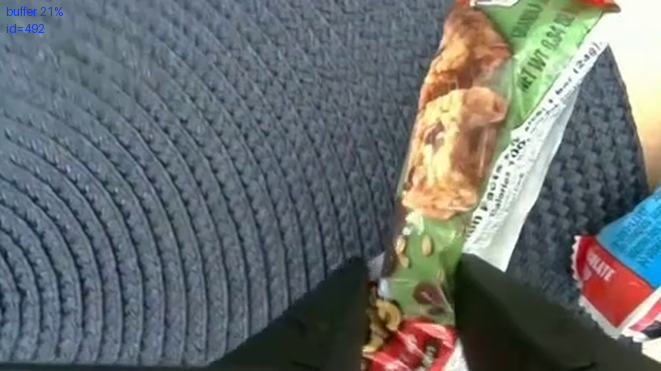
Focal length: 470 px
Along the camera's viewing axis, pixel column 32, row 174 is 124 millimeters out.
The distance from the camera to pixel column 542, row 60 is 87 millimeters.
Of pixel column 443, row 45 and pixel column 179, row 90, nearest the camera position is pixel column 443, row 45.
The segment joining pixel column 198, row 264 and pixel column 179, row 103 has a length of 42 millimeters.
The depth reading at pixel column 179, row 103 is 125 millimeters.
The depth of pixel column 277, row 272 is 121 millimeters.
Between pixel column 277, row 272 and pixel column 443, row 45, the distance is 68 millimeters.
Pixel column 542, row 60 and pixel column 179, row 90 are 89 millimeters apart.
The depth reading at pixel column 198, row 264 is 121 millimeters.
